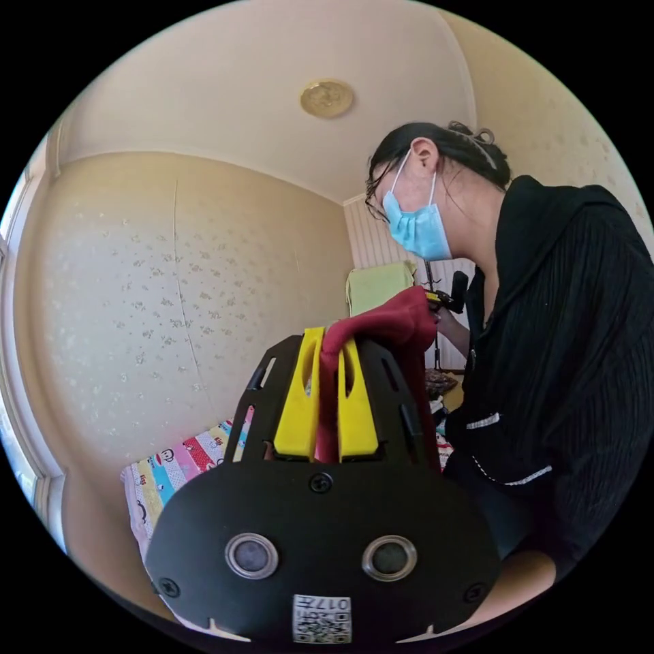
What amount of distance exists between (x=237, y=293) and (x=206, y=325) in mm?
408

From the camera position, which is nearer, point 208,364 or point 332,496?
point 332,496

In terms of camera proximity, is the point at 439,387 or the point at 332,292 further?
the point at 332,292

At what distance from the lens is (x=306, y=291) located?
2.27 m

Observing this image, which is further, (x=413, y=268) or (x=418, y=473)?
(x=413, y=268)

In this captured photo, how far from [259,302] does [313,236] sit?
1.19 metres

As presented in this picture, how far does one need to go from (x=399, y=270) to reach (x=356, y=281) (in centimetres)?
74.9

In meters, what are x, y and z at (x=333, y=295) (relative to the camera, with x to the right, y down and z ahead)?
(0.050, -0.541, 2.655)

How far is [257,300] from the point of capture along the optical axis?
69.99 inches

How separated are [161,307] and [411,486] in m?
1.70

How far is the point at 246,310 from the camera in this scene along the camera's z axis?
168.8 centimetres

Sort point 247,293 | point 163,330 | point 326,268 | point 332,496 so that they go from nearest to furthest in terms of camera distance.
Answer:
1. point 332,496
2. point 163,330
3. point 247,293
4. point 326,268

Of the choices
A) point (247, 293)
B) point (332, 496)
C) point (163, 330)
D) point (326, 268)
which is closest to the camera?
point (332, 496)

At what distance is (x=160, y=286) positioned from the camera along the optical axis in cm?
109.7

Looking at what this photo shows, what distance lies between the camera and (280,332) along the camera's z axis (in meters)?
1.99

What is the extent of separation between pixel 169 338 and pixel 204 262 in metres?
0.70

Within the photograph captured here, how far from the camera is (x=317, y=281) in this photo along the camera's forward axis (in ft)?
7.88

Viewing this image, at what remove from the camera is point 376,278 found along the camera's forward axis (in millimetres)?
2974

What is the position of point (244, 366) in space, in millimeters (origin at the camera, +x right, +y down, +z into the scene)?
(-792, 299, 1673)

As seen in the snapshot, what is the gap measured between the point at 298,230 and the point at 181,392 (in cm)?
211.5

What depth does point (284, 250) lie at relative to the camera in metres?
2.00

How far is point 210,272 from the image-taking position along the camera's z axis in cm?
141.9

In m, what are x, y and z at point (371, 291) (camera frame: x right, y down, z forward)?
(0.675, -0.691, 3.017)
